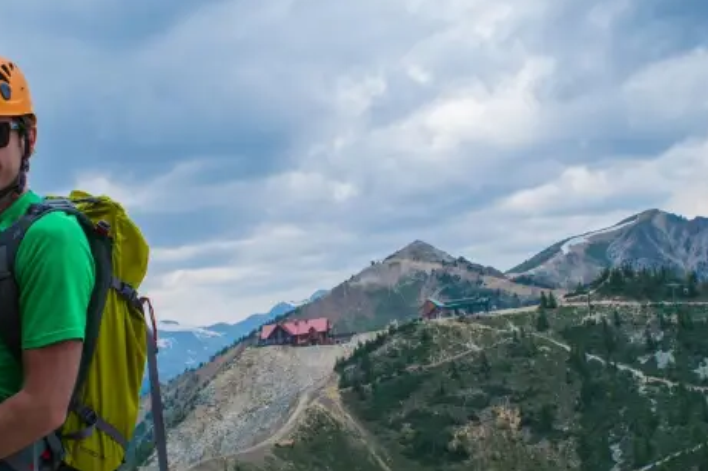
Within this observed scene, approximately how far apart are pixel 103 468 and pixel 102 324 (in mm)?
767

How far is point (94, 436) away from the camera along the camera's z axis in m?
4.64

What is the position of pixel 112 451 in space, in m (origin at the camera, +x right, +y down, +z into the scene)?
(-1.23, 1.11, 4.70)

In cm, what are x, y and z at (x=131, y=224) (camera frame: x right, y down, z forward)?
(-117, -5, 488)

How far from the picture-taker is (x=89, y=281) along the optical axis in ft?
14.1

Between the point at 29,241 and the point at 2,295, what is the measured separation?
279mm

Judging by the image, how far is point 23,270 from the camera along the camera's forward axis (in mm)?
4228

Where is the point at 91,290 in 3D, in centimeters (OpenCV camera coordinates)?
(-124, 26, 438)

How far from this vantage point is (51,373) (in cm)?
402

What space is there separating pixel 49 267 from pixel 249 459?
247 ft

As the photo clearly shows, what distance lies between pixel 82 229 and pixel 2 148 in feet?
2.15

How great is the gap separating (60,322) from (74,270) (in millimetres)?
266

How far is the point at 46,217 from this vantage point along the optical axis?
172 inches

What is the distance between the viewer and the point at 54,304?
409 centimetres

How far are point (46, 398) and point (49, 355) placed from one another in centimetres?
19

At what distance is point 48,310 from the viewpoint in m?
4.07

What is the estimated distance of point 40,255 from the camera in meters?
4.20

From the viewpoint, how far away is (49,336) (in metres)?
4.01
